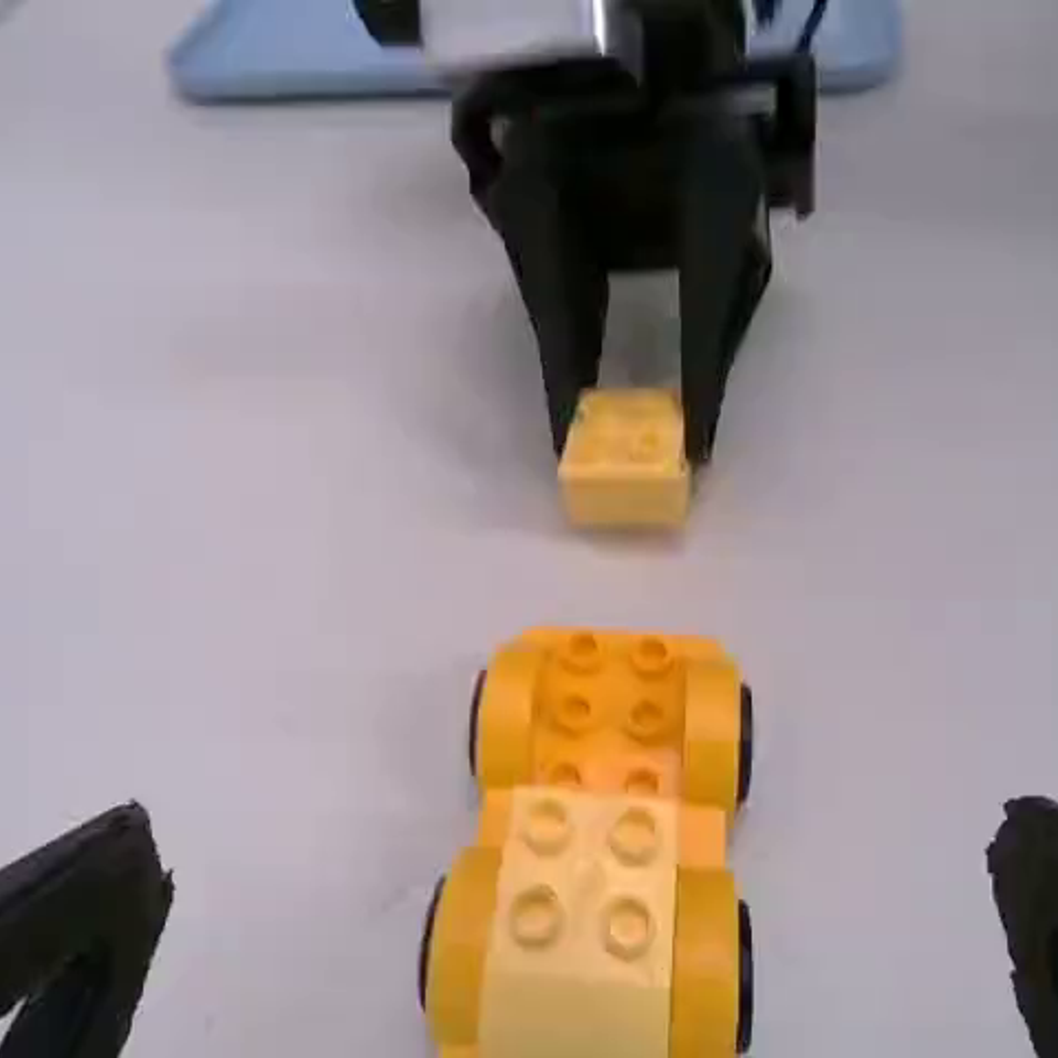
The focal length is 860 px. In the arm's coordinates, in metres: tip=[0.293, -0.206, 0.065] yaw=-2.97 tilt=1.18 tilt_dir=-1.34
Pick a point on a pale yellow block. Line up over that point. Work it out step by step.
Pale yellow block: pixel (580, 913)
Going straight down, the gripper lands at: (629, 990)
Gap right in the image ≈ -0.008 m
Gap up in the image ≈ 0.013 m
Image right, in the arm's axes = (cos(yaw), sin(yaw)) = (cos(-2.97), sin(-2.97)) = (-0.985, -0.171)
Image up, in the arm's axes = (-sin(yaw), cos(yaw)) = (0.171, -0.985)
Move = gap right × image right + gap up × image up = -0.008 × (-0.985, -0.171) + 0.013 × (0.171, -0.985) = (0.010, -0.011) m
Goal = tip + move = (0.293, -0.206) + (0.010, -0.011) = (0.303, -0.217) m
Distance to move = √(0.010² + (-0.011)²) = 0.015 m
Already lined up (within 0.02 m)? 0.015 < 0.02, so yes
